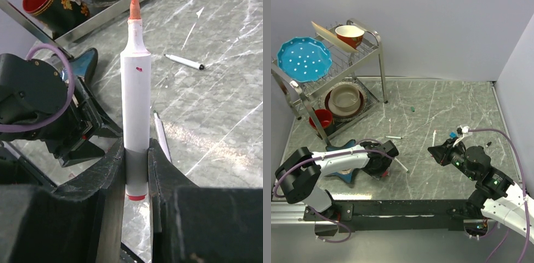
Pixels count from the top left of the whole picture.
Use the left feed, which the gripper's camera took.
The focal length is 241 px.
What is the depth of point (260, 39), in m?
0.375
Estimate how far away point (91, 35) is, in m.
0.596
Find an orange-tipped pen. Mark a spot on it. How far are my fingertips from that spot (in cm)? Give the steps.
Where the fingertips would meet: pixel (137, 144), depth ≈ 14.9 cm
Orange-tipped pen: pixel (136, 110), depth ≈ 11.2 cm
Ahead = object depth − fingertip depth = 11.2 − 14.9 = -3.7 cm
Right of the fingertips ≈ 0.1 cm
Down from the fingertips ≈ -2.1 cm
Distance = √(ahead² + right² + down²) = √((-3.7)² + 0.1² + (-2.1)²) = 4.3 cm
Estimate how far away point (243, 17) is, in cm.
40.4
